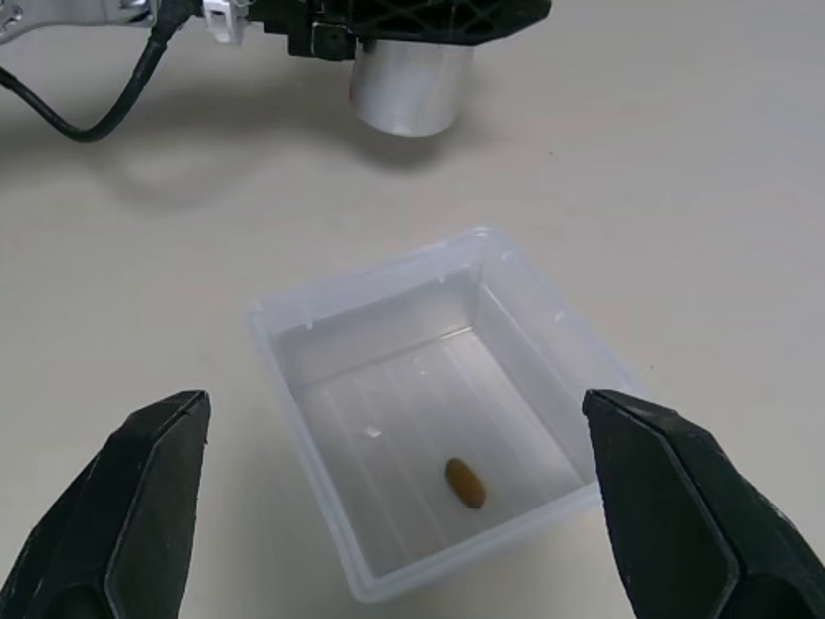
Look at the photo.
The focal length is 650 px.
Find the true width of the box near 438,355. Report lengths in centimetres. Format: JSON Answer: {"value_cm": 11.8}
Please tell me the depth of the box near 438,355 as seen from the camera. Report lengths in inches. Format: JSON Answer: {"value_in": 10.3}
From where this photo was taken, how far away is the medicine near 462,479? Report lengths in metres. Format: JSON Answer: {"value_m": 0.218}
